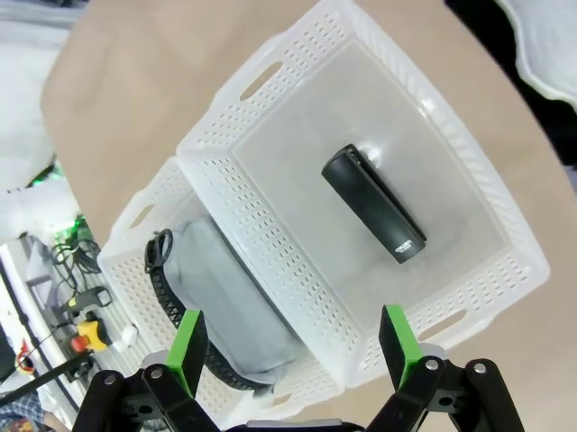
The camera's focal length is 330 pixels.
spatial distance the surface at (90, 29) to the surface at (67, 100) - 136mm
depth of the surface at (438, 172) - 281mm
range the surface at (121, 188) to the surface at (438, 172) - 421mm
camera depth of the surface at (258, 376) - 334mm
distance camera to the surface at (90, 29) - 403mm
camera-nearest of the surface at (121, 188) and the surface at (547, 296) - The surface at (547, 296)
